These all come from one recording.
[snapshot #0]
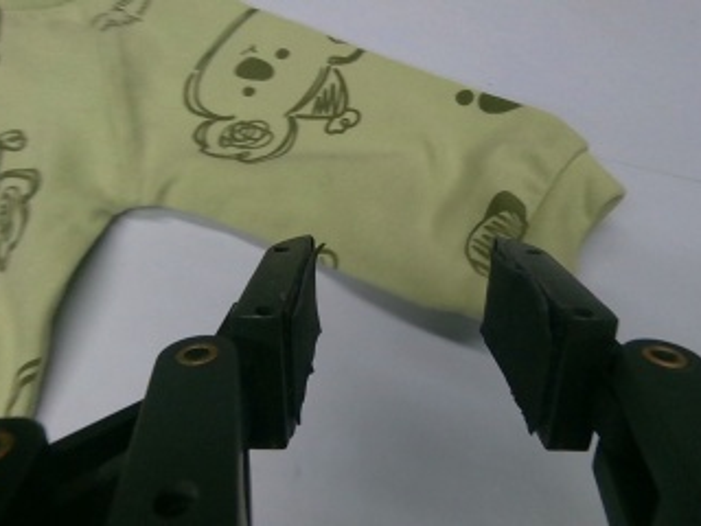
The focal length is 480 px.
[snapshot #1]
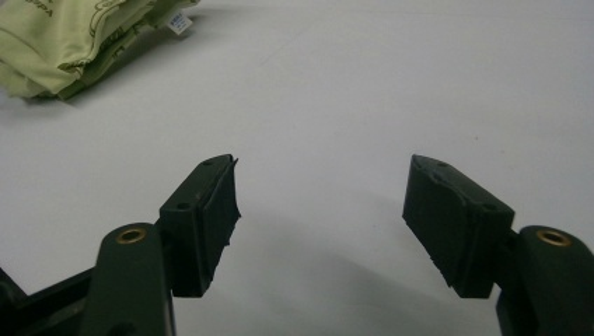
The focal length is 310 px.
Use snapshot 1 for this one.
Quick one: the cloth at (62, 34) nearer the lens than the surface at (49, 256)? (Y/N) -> N.
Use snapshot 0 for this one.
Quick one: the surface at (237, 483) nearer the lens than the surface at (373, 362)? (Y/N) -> Y.
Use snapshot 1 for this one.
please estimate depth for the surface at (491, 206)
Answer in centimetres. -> 6.8
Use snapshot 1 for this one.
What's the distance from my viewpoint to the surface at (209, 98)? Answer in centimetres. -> 23.1
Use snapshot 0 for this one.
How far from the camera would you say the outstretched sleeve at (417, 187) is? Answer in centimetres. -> 16.9
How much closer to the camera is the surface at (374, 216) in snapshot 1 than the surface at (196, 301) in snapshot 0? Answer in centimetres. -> 2.7
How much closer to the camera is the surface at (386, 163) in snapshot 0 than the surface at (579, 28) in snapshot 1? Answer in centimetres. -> 5.4
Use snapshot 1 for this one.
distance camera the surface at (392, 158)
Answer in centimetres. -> 16.1
